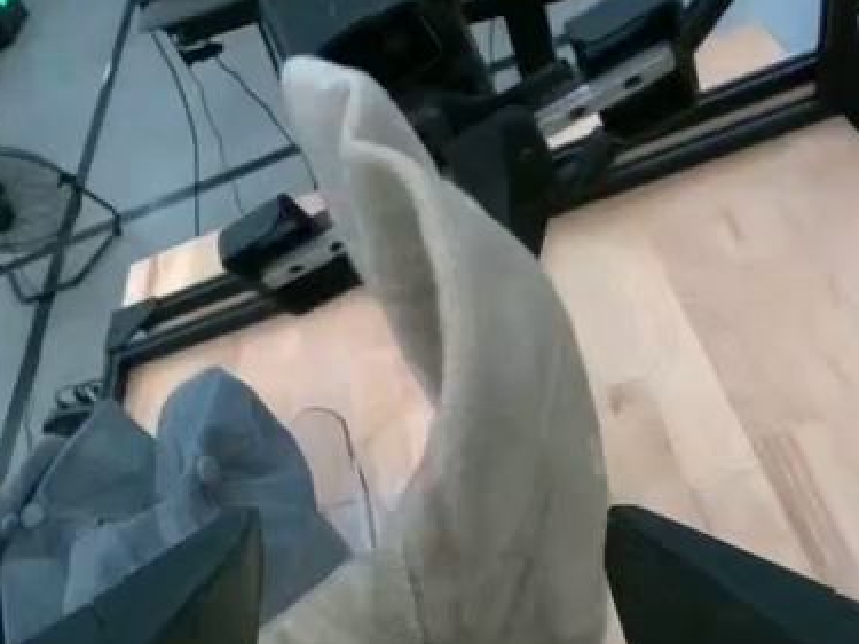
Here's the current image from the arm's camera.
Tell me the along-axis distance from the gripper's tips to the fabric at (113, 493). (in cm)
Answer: 33.9 cm.
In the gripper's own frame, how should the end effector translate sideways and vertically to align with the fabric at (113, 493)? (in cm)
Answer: Left: 17.1 cm, down: 16.9 cm.
